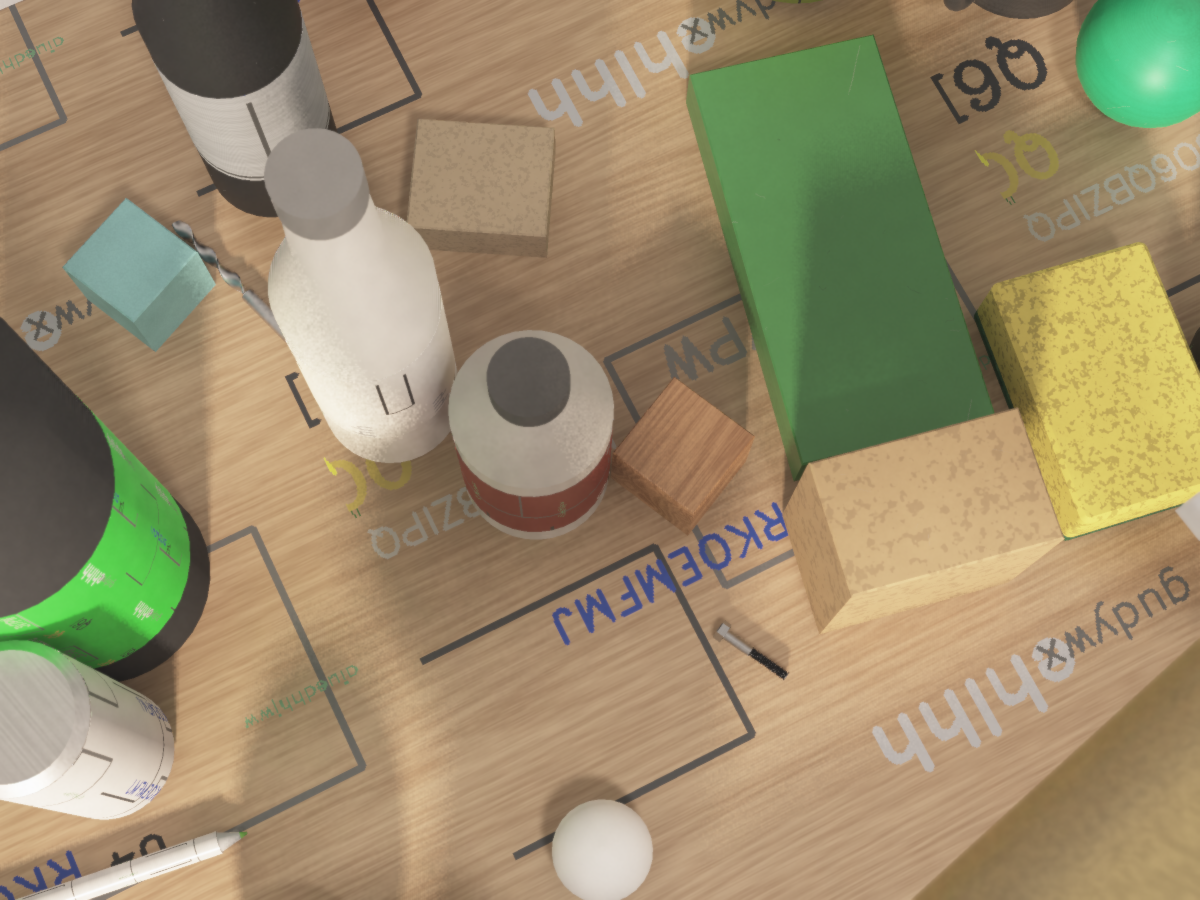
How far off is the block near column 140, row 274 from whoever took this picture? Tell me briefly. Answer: The block near column 140, row 274 sits about 71.5 centimetres away.
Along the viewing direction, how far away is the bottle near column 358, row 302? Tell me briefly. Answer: Close to 57.8 centimetres.
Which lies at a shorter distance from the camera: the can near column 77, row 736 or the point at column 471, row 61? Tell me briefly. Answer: The can near column 77, row 736, it seems.
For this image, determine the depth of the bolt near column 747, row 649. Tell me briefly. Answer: The bolt near column 747, row 649 sits about 71.1 centimetres away.
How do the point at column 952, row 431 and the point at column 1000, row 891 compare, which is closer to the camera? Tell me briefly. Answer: It looks like the point at column 1000, row 891 is nearer.
